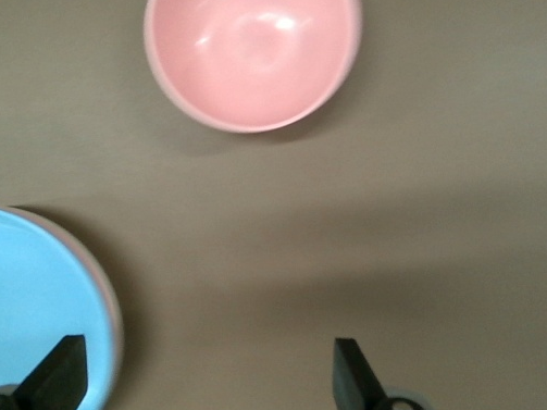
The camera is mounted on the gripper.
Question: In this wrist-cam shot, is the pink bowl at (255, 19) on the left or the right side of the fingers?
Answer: Right for the pink bowl at (255, 19).

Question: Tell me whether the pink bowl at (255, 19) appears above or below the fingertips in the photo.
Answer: In the photo, the pink bowl at (255, 19) is above the fingertips.

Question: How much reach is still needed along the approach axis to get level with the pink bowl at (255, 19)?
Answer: The pink bowl at (255, 19): 169 mm.

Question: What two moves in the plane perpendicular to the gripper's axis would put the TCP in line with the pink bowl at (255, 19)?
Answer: The gripper should go 22 mm to the right and 172 mm up.

